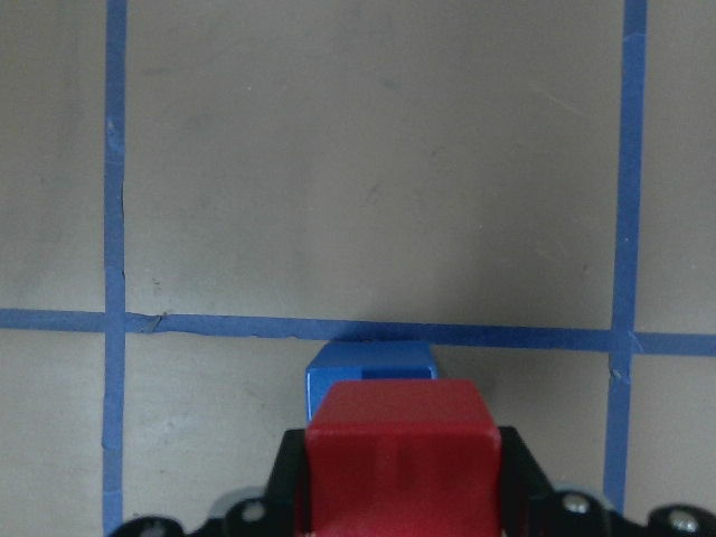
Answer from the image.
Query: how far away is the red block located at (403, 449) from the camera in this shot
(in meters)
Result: 0.133
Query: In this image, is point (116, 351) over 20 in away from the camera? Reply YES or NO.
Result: NO
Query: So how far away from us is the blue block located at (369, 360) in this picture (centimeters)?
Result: 20.4
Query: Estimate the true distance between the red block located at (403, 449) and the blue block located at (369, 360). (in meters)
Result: 0.072
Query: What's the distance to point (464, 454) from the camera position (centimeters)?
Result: 13.1
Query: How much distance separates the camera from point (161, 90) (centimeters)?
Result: 24.7
